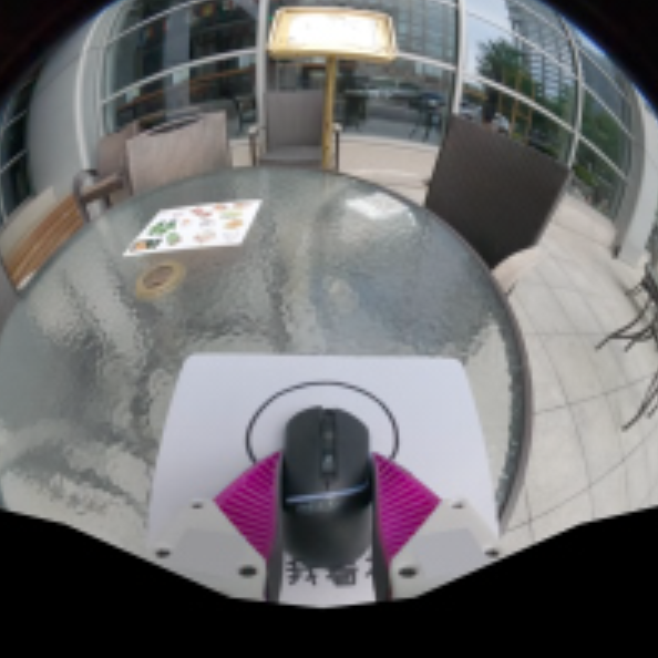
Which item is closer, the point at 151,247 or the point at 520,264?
the point at 151,247

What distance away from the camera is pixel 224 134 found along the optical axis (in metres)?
1.053

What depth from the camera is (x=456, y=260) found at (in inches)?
15.04

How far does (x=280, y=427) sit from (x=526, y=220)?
3.222ft

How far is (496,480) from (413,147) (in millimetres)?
2899

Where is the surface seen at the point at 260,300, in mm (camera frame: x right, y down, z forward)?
(-74, -31, 311)

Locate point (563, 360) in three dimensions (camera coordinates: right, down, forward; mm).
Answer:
(1345, 156, 1241)

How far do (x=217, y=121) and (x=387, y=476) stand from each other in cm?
146.5

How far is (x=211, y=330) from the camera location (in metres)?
0.280

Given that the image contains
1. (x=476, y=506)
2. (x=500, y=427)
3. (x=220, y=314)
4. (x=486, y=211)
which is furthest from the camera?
(x=486, y=211)

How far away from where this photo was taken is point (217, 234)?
406mm

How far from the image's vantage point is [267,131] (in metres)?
1.908

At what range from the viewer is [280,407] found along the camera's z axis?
227 millimetres

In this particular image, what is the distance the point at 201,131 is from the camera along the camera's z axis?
996 millimetres

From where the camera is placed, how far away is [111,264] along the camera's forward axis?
367 millimetres

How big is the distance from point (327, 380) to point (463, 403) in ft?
0.407

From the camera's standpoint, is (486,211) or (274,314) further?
(486,211)

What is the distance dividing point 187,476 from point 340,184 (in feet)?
1.865

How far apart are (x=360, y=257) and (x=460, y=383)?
0.206 metres

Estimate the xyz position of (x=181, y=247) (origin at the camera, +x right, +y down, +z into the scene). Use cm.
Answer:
(-22.0, -12.5, 38.4)

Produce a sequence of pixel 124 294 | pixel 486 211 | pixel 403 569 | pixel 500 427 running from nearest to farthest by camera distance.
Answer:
pixel 403 569 → pixel 500 427 → pixel 124 294 → pixel 486 211

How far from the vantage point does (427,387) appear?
0.802 feet
